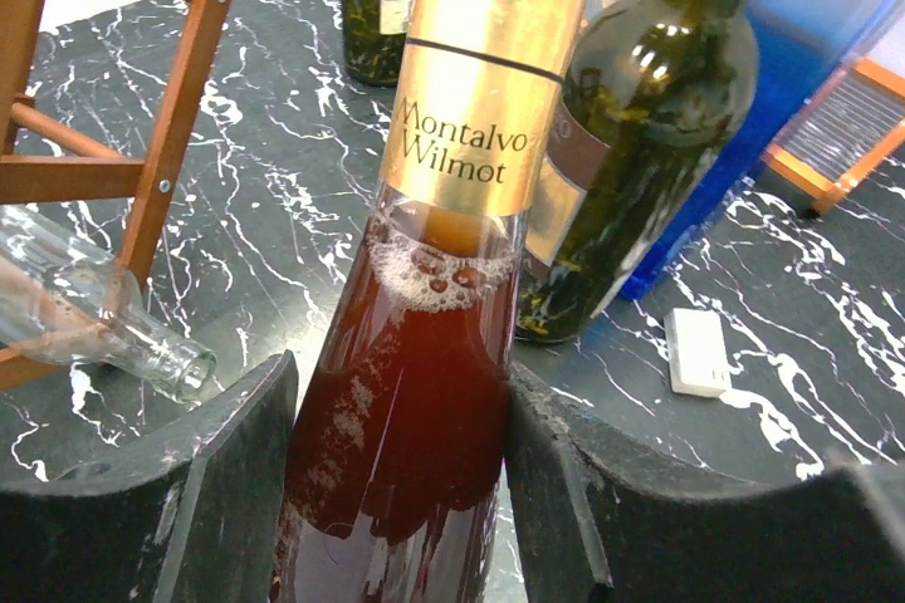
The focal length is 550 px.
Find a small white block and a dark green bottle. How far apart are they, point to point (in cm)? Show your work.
Small white block: at (700, 353), depth ≈ 34.7 cm
Dark green bottle: at (625, 165), depth ≈ 21.9 cm
Gap across the image ≈ 13.4 cm
Depth gap = 34.7 − 21.9 = 12.8 cm
Straight-line distance = √(gap across the image² + depth gap²) = √(13.4² + 12.8²) = 18.5 cm
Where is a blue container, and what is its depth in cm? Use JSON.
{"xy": [792, 106], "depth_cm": 23.2}
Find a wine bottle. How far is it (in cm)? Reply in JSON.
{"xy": [415, 364], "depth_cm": 10.6}
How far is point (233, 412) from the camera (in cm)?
10.2
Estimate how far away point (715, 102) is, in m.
0.197
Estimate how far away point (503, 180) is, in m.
0.095
